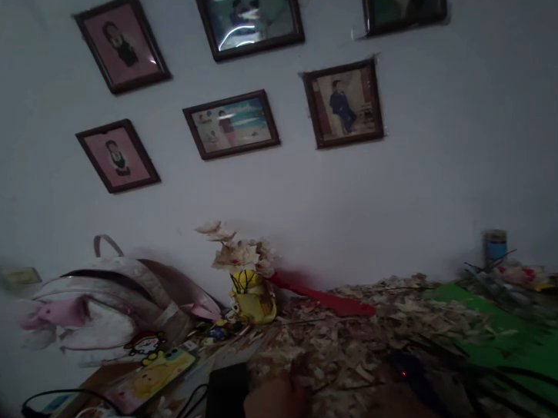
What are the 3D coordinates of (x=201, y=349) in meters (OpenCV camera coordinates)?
(-0.177, 0.425, 0.499)

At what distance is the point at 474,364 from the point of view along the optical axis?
0.342 meters

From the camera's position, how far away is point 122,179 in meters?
0.662

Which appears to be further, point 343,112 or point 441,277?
point 441,277

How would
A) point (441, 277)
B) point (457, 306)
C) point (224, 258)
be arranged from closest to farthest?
1. point (224, 258)
2. point (457, 306)
3. point (441, 277)

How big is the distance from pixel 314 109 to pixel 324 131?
0.208 feet

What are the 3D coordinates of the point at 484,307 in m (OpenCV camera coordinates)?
(0.439, 0.281, 0.474)

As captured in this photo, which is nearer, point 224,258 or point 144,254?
point 224,258

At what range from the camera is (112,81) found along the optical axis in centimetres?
62.6

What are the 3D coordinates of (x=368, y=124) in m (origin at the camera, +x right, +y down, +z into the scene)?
(0.203, -0.252, 0.585)

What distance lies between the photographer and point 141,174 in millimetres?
652

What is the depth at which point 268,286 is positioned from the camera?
2.041 ft

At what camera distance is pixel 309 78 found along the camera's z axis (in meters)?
0.580

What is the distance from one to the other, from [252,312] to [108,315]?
301 millimetres

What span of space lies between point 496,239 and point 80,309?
91.9cm

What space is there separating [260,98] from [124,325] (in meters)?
0.692

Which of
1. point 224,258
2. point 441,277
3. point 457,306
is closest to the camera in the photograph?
point 224,258

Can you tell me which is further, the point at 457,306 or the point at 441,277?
the point at 441,277

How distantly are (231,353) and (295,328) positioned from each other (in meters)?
0.157

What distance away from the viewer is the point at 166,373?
0.428 m

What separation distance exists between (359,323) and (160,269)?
0.558m

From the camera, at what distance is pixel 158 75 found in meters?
0.621

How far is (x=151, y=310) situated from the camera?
20.05 inches
